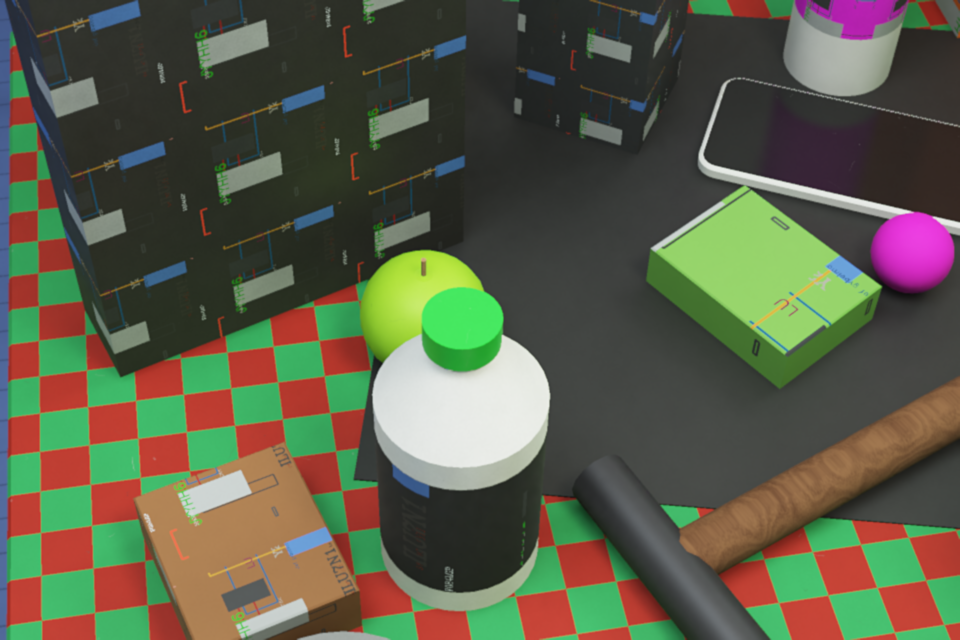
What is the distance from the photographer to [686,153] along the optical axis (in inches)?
34.61

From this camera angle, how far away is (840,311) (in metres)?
0.775

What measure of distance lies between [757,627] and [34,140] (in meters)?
0.466

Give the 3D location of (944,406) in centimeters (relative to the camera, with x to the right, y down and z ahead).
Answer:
(20.9, 3.9, 73.9)

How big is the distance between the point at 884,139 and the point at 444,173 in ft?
0.822

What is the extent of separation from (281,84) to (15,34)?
11.0cm

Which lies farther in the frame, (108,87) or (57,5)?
(108,87)

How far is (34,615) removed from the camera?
27.29 inches

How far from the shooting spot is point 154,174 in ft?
2.278

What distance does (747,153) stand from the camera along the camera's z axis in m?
0.868

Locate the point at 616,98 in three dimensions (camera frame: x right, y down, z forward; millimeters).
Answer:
(71, -115, 854)

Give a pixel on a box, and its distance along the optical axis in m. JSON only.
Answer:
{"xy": [762, 285], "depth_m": 0.785}

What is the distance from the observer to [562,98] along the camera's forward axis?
86.9 centimetres

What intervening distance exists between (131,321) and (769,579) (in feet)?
1.013

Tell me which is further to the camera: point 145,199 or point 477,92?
point 477,92

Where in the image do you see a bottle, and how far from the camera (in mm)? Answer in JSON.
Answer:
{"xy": [460, 455], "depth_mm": 615}

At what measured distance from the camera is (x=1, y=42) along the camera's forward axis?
72.71 inches

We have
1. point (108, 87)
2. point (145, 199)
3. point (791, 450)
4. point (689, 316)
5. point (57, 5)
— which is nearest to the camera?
point (57, 5)

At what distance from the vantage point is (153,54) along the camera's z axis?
0.649 metres
